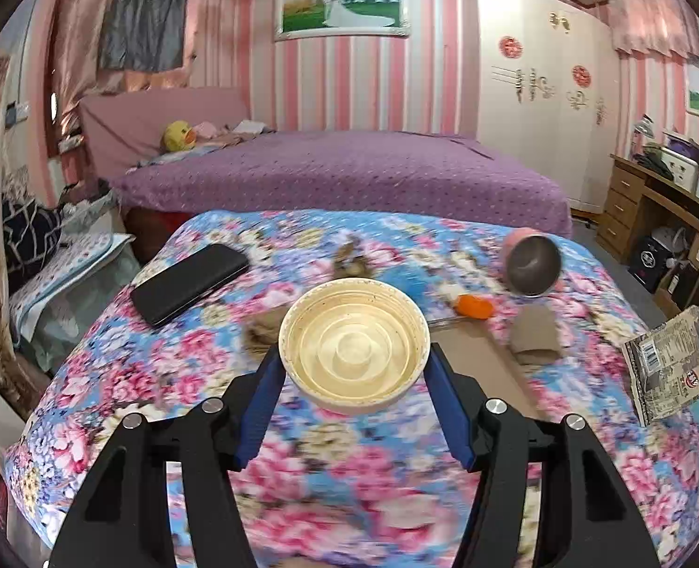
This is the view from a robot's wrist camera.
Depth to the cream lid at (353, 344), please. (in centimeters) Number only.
11.5
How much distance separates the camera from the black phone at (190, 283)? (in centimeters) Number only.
29.7
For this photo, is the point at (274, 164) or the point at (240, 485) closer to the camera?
point at (240, 485)
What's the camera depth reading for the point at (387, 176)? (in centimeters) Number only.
93.1
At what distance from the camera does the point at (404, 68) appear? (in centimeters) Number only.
217.2
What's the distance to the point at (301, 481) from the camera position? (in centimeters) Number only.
14.8
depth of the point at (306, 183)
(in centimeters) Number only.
95.5
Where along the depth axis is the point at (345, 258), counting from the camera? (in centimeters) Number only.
31.2
